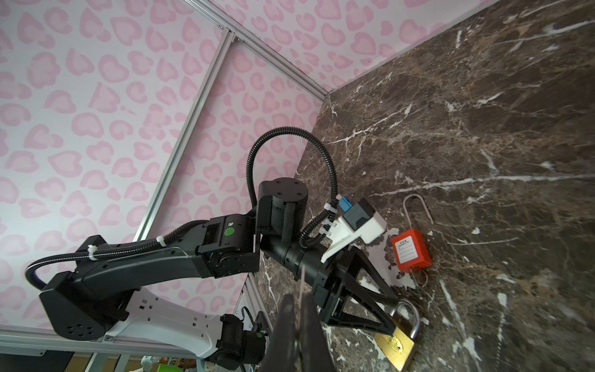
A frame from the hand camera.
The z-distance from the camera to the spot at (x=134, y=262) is 28.5 cm.
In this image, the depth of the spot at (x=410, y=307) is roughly 27.2 cm.
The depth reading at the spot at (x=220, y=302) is 80.2 cm.
